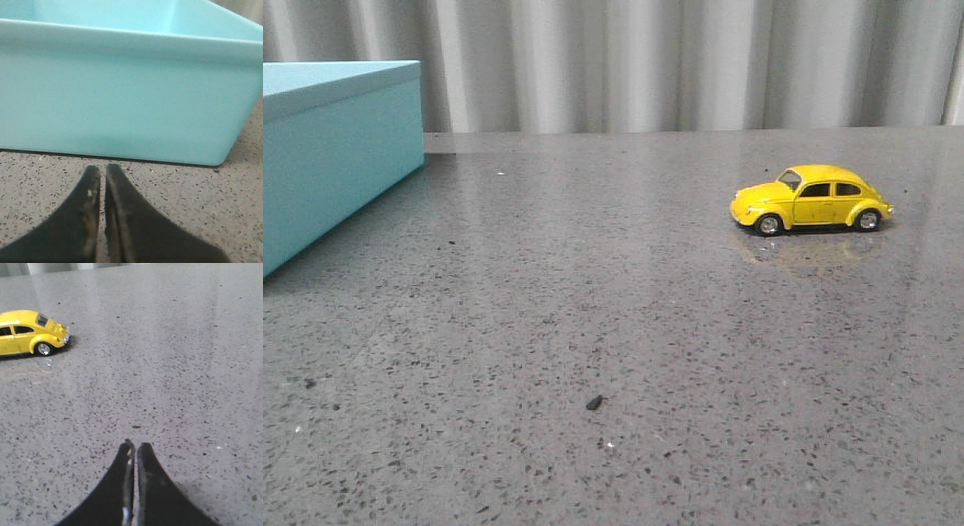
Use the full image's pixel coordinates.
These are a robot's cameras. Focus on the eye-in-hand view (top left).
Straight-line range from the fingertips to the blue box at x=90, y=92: 0.08 m.
